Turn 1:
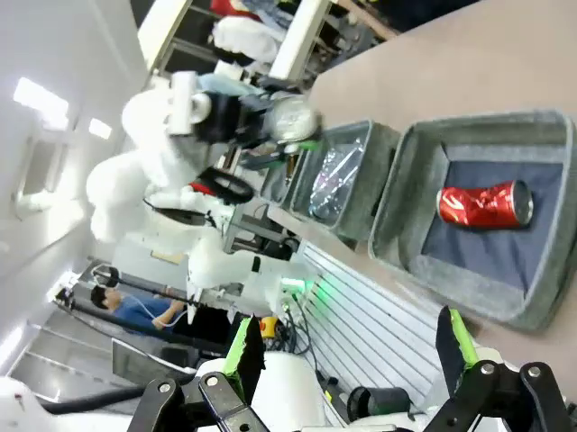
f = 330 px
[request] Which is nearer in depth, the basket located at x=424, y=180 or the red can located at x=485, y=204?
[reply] the red can
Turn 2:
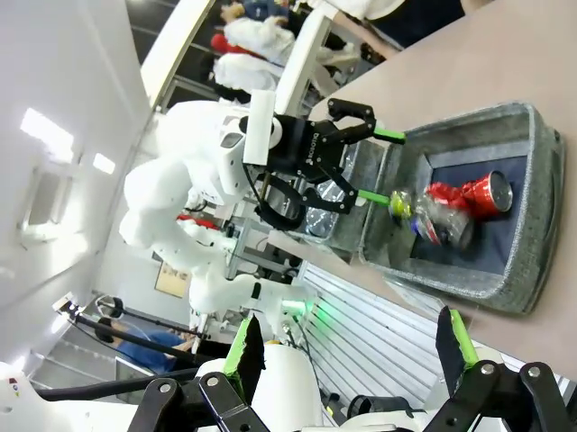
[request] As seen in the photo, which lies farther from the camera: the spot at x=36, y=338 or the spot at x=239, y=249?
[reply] the spot at x=36, y=338
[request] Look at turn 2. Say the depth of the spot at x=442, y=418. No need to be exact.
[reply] 7 cm
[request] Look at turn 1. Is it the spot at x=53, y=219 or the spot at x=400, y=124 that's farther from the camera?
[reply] the spot at x=53, y=219
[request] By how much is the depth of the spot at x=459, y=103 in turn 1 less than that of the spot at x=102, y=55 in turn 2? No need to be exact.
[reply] 218 cm
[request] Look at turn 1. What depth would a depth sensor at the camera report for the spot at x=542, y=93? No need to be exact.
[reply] 32 cm
